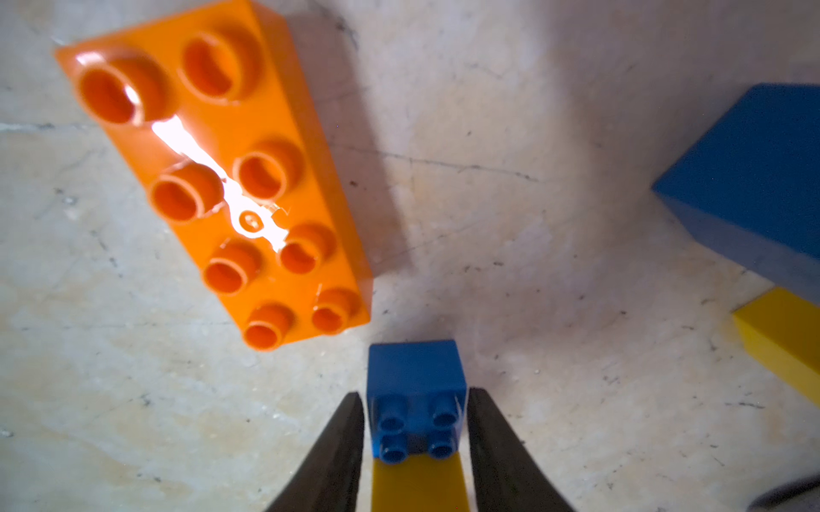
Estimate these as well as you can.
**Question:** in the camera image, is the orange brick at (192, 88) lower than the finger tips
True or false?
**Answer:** false

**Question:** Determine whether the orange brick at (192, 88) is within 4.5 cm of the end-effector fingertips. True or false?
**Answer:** false

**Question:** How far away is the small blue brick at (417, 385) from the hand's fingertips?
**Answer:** about 1.5 cm

